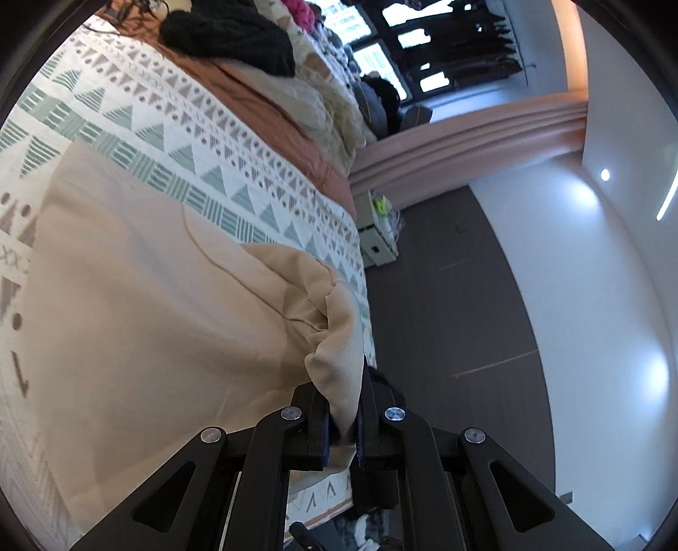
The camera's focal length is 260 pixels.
Query: Can you estimate how far the patterned bedspread at (178,140) is from the dark floor at (458,339)? Give it in millimeters. Digits only.
Result: 1572
Query: Please tell me the depth of the spot at pixel (466,173) as seen from the camera. Give it in millimeters. Digits only.
Result: 1558
Query: Does the camera see the patterned bedspread at (178,140) from a shorter distance than the spot at pixel (295,170)? Return a boolean.
Result: true
